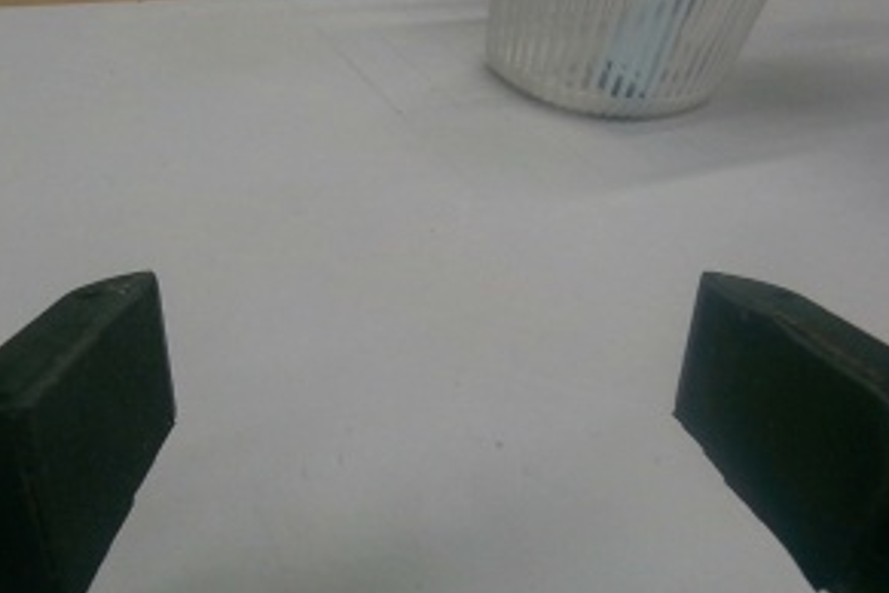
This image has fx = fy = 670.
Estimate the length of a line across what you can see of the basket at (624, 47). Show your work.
True size ~ 12.1 cm
Opposite edges: (487, 53), (740, 53)
Size in pixels = 740 - 487 = 253 px
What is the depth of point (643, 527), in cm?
16.3
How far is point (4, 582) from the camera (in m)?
0.072
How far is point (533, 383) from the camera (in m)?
0.192
